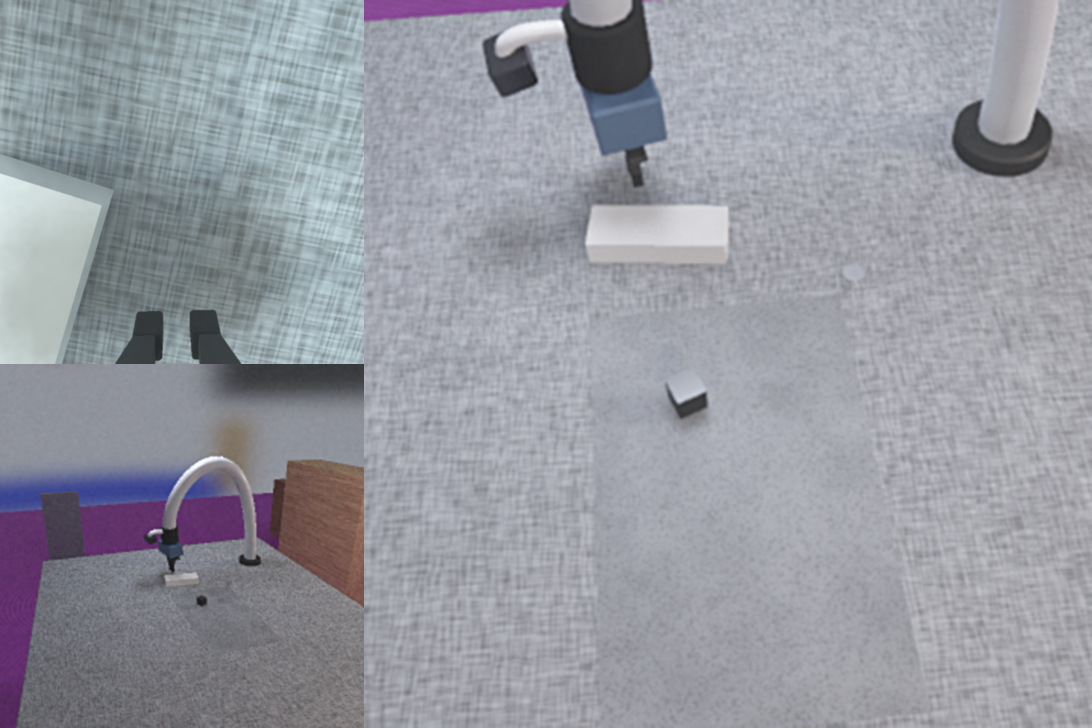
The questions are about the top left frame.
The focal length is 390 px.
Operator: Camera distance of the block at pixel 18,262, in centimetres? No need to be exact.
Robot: 13 cm or so.
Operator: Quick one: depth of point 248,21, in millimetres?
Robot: Roughly 140 mm.
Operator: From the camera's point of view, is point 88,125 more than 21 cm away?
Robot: no
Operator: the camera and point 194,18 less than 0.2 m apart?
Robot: yes
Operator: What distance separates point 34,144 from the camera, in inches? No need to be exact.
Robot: Estimated at 6 in.
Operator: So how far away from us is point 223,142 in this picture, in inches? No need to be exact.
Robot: 6 in or so.
